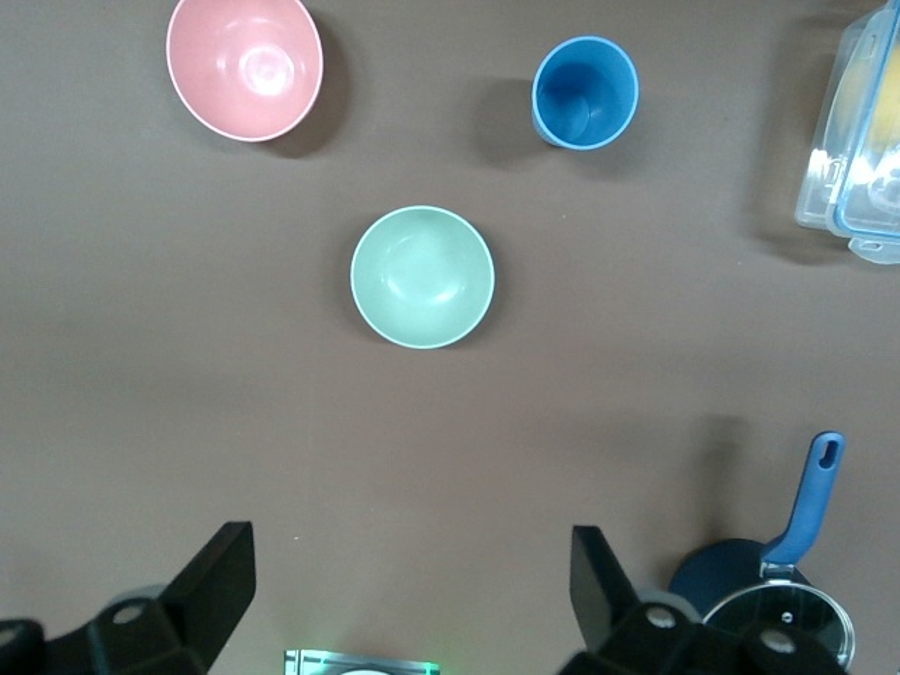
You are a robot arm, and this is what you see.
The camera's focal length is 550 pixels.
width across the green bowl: 13.7cm
